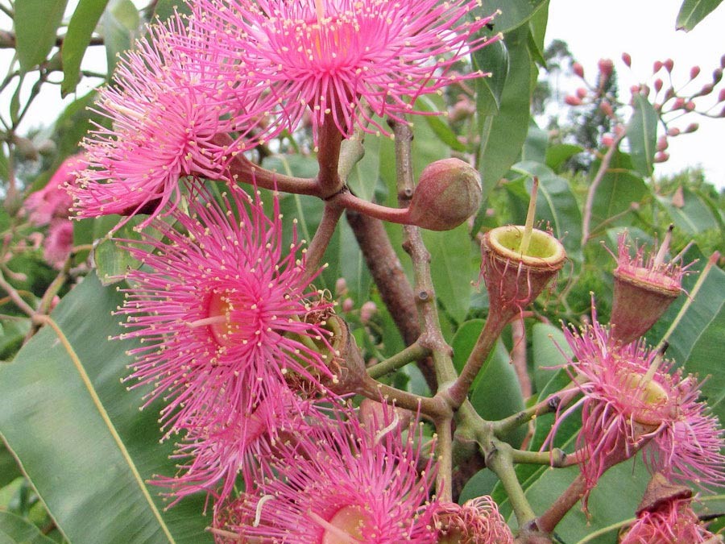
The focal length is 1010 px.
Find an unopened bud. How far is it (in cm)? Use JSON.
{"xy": [445, 195], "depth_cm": 20.3}
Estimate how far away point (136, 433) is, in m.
0.231
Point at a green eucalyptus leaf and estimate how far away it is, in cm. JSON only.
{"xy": [507, 118], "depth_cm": 27.0}
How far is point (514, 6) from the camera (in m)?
0.221
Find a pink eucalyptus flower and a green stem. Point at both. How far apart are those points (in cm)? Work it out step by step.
Pink eucalyptus flower: at (220, 313), depth: about 22.2 cm
Green stem: at (477, 358), depth: about 22.1 cm
Gap in the image plane: about 5.7 cm
Depth gap = 22.2 - 22.1 = 0.1 cm
Straight-line distance = sqrt(gap in the image plane^2 + depth gap^2) = sqrt(5.7^2 + 0.1^2) = 5.7 cm
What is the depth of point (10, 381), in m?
0.241
